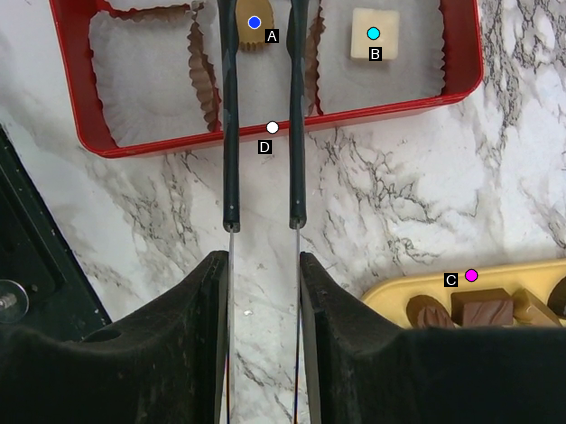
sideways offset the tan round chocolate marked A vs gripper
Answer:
Left by 0.008 metres.
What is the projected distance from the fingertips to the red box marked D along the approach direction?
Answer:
About 0.072 metres.
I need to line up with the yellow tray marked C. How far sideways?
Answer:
Right by 0.133 metres.
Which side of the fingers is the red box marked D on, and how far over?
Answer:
Right by 0.003 metres.
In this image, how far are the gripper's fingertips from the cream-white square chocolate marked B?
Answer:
About 0.152 metres.
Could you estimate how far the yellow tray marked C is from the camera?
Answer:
About 0.258 metres.
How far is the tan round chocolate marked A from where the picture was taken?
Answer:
About 0.221 metres.
